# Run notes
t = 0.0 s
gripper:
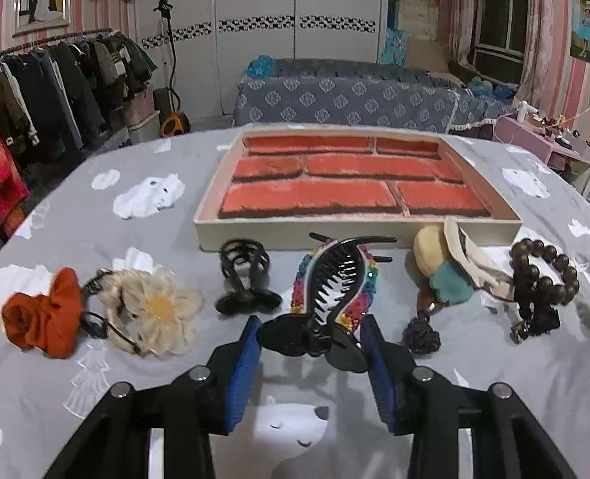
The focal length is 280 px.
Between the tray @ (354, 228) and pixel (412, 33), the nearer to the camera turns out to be the tray @ (354, 228).
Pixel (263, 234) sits 23.4 centimetres from the camera.
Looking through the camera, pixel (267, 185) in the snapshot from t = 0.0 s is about 33.2 centimetres away.
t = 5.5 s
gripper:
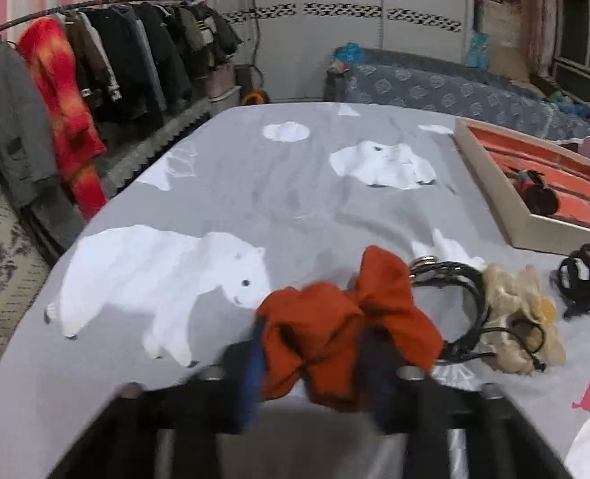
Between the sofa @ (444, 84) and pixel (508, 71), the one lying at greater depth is pixel (508, 71).
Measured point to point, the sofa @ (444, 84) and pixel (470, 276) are 141.8 centimetres apart.
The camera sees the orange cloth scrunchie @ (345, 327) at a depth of 10.7 centimetres.
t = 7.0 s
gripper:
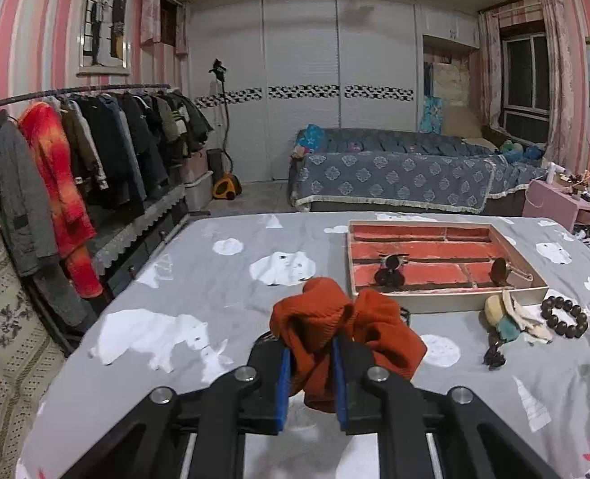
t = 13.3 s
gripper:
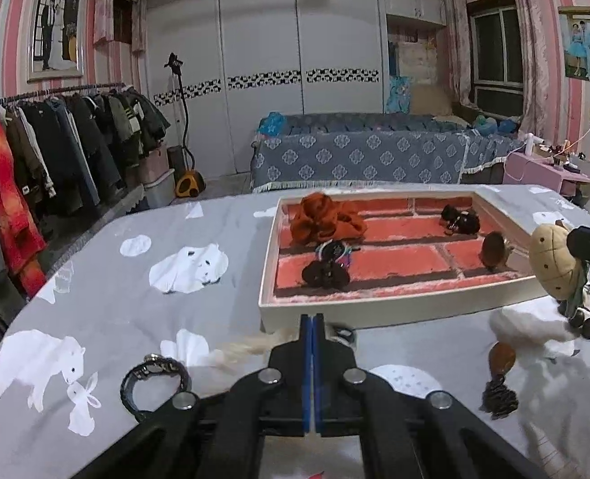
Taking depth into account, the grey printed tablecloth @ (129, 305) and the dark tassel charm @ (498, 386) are 35.9 centimetres apart.
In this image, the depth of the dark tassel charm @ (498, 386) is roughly 13.4 centimetres.
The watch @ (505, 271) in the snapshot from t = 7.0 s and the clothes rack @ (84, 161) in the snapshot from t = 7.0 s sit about 156.1 centimetres from each other.
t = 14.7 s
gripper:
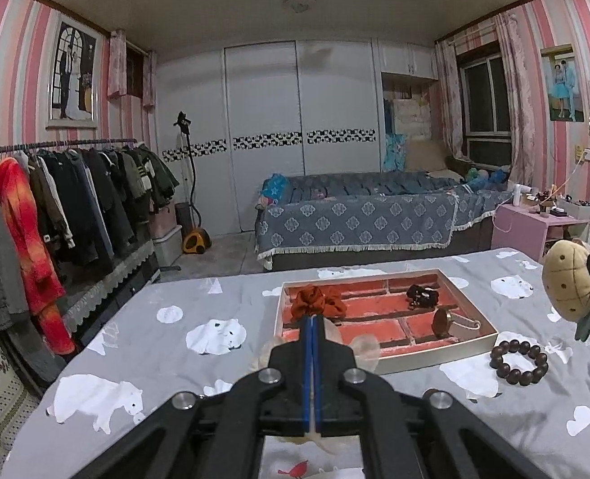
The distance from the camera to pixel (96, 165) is 143.9 centimetres.
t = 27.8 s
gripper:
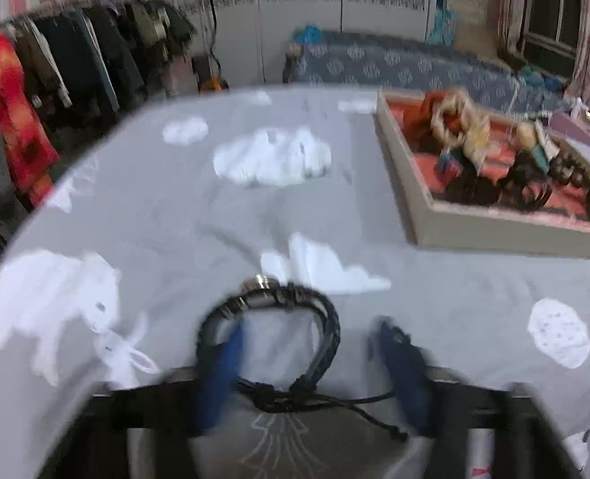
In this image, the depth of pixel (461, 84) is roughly 111.5 centimetres.
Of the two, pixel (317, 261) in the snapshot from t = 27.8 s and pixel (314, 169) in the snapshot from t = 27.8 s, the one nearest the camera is pixel (317, 261) in the snapshot from t = 27.8 s.
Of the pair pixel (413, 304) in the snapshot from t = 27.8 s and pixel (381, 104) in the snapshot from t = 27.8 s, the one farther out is pixel (381, 104) in the snapshot from t = 27.8 s.
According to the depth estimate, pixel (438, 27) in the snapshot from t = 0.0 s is 244.3 centimetres from the camera.
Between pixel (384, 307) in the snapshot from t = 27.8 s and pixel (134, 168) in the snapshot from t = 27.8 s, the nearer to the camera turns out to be pixel (384, 307) in the snapshot from t = 27.8 s.
